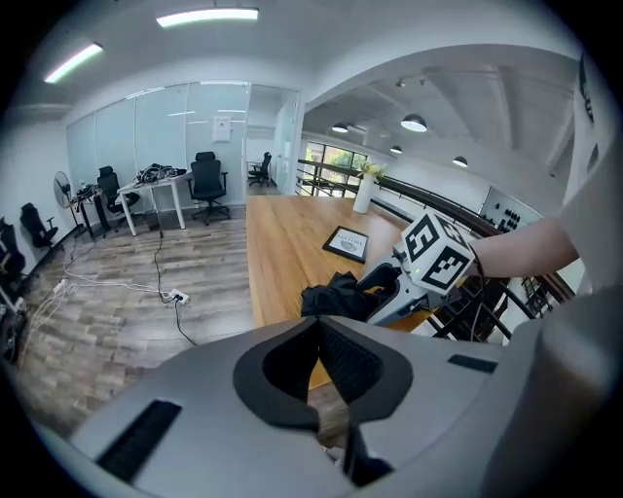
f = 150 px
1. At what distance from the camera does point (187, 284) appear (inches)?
approx. 43.2 in
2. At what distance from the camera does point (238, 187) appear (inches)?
approx. 105.2 in
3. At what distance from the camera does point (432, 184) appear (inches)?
approx. 216.5 in
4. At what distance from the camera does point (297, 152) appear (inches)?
approx. 110.0 in
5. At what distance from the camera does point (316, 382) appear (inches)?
approx. 7.4 in
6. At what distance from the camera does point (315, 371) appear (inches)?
approx. 8.0 in
